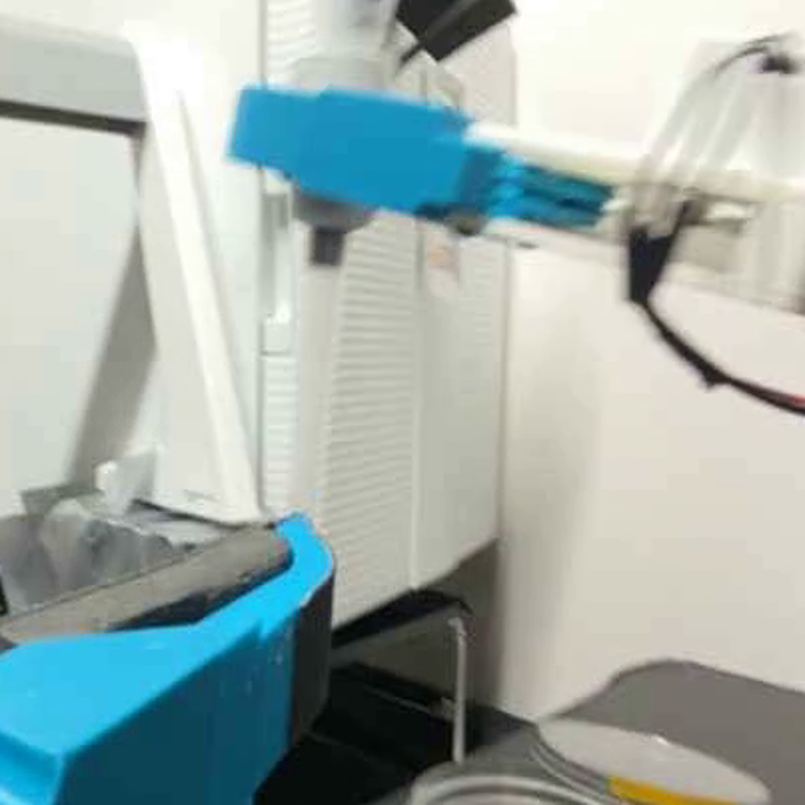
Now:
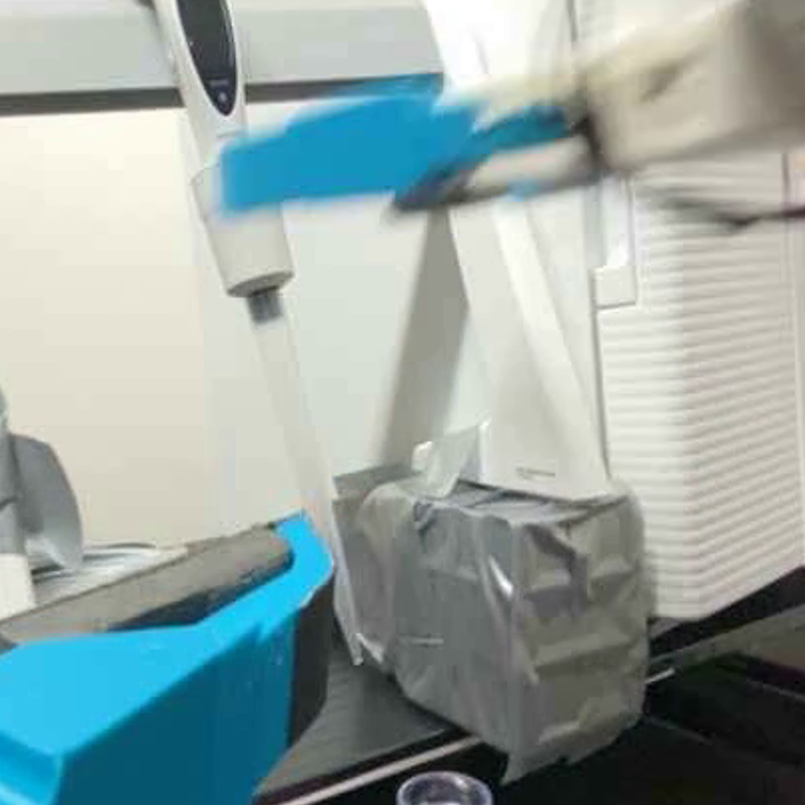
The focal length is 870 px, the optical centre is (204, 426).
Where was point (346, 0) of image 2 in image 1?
[63, 33]
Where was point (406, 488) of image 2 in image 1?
[85, 505]
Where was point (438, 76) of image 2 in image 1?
[143, 124]
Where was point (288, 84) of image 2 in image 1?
out of view
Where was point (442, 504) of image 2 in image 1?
[116, 522]
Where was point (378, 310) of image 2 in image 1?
[77, 333]
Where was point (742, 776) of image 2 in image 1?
[356, 774]
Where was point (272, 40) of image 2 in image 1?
out of view
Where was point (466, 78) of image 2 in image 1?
[168, 130]
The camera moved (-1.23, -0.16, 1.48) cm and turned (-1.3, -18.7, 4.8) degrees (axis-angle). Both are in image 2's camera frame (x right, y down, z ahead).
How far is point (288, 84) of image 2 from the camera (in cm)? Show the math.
In image 1: out of view, so can't triangulate
Depth ≈ 44.8 cm
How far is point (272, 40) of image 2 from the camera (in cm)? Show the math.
In image 1: out of view, so can't triangulate
Depth ≈ 44.3 cm
